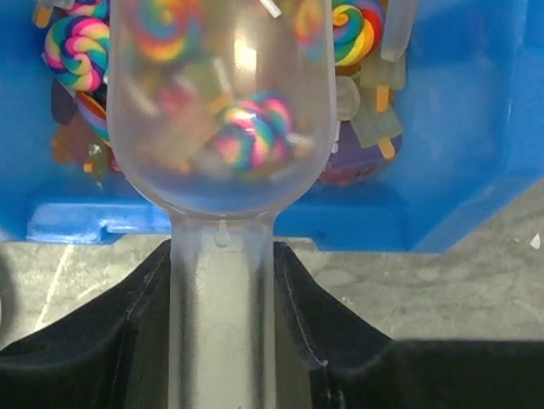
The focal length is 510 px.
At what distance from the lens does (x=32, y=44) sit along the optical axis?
0.540ft

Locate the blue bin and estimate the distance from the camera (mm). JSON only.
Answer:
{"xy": [491, 143], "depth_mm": 114}

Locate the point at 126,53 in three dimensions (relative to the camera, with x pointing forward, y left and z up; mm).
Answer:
(119, 35, 36)

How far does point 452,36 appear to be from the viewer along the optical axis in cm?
13.4

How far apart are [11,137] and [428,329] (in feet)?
0.621

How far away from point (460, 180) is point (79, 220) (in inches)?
4.59

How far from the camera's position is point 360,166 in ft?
0.576

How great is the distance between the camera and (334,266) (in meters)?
0.230

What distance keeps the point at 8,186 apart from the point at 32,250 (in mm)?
80

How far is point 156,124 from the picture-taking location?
11.6 centimetres

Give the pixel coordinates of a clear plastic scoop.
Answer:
(222, 84)

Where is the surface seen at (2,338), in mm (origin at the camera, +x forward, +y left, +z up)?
(234, 126, -63)

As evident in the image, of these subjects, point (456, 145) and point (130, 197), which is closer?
point (456, 145)

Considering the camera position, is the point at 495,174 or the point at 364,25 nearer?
the point at 495,174

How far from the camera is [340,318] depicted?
90 mm

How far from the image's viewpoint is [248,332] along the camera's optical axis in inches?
4.71

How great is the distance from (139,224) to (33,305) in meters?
0.101

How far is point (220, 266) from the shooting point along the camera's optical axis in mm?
120

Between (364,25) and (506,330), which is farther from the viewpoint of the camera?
(506,330)
